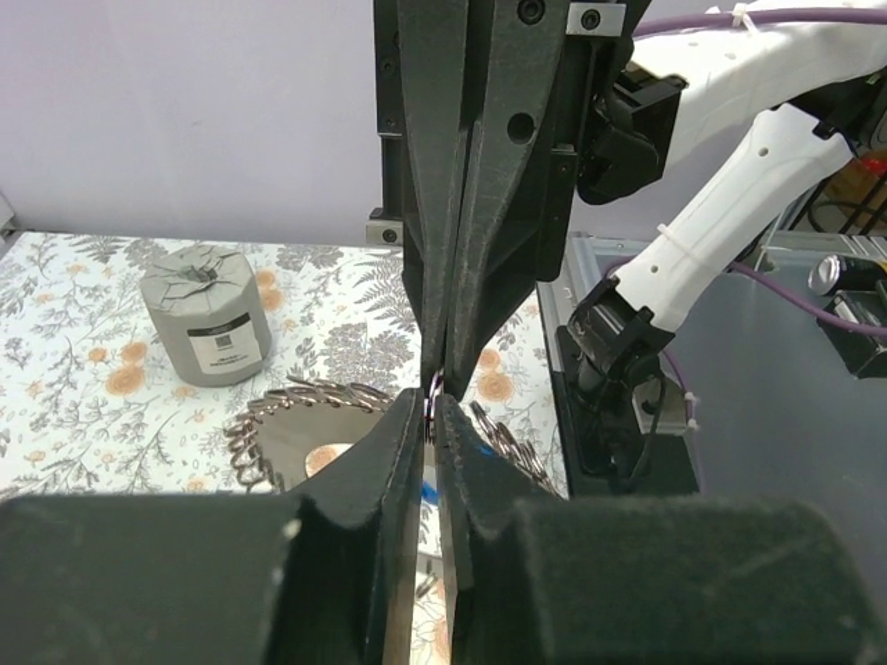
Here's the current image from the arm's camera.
- Is the grey cylinder located at column 201, row 297 less than 32 centimetres away from the gripper tips or not?
a) No
b) Yes
- a)
